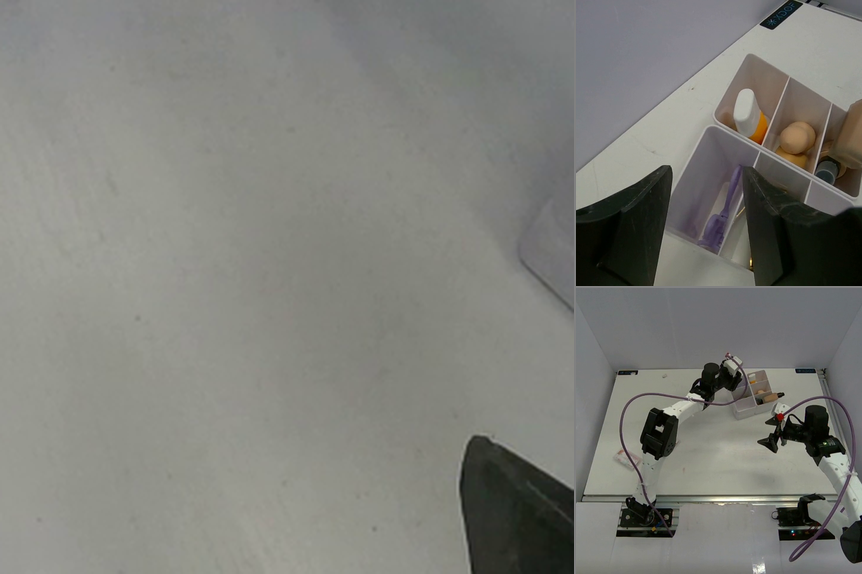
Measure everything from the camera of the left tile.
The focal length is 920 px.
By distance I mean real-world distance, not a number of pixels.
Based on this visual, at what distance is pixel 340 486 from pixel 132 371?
0.303ft

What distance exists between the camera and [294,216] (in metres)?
0.39

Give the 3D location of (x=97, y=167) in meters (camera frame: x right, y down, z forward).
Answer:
(-0.080, -0.050, 0.390)

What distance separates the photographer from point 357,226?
1.298 feet

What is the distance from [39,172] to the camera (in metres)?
0.39

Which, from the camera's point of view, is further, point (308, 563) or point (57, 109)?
point (57, 109)

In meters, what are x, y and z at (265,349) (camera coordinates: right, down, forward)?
(-0.009, 0.026, 0.367)

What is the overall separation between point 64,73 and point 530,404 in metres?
0.24

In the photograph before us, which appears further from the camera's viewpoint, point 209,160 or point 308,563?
point 209,160

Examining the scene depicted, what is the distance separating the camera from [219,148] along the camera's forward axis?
40.1 cm

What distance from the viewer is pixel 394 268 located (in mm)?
390

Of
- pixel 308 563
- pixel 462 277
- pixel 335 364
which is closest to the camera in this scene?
pixel 308 563

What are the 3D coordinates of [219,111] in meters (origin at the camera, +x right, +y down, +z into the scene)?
(-0.030, -0.076, 0.409)

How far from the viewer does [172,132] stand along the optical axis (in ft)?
1.32

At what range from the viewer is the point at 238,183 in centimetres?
39.6

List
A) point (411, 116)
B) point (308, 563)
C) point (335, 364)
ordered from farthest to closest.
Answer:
1. point (411, 116)
2. point (335, 364)
3. point (308, 563)

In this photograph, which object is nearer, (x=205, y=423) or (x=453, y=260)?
(x=205, y=423)

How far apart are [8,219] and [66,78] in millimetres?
72

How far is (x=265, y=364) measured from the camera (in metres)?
0.36

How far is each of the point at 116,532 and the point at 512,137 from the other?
24.7 cm

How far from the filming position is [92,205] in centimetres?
38.2

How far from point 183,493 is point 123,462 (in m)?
0.03

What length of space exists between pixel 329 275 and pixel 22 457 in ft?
0.47
